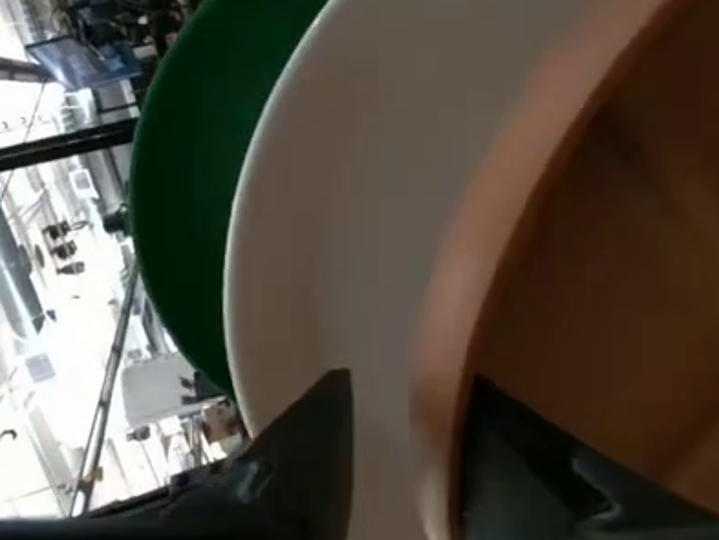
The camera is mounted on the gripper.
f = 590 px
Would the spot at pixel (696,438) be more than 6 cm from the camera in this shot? yes
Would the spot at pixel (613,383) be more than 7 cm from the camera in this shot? yes
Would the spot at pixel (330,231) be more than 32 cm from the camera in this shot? no
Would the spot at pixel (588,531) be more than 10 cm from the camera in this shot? no
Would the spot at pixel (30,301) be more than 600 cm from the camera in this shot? no
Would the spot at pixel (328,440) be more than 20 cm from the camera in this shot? no
